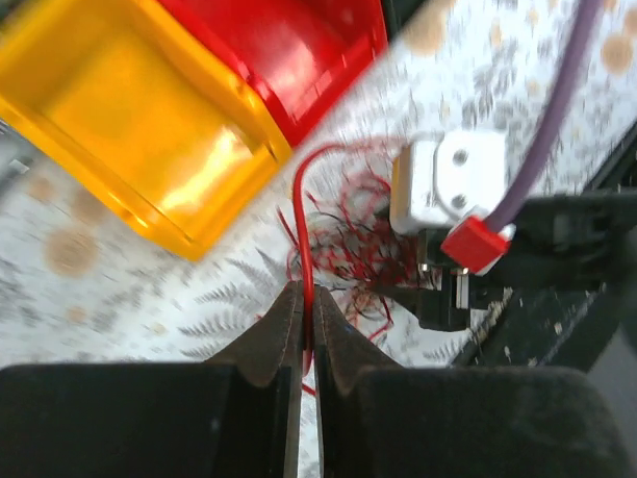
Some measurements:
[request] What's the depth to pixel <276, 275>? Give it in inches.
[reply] 14 inches.
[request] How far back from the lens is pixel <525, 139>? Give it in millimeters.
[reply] 412 millimeters.
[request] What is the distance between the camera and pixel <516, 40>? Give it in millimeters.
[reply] 404 millimeters.
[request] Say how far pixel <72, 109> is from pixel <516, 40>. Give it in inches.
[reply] 16 inches.
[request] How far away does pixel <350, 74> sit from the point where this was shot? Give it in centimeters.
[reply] 33 centimeters.
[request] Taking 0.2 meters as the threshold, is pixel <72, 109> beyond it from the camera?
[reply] Yes.
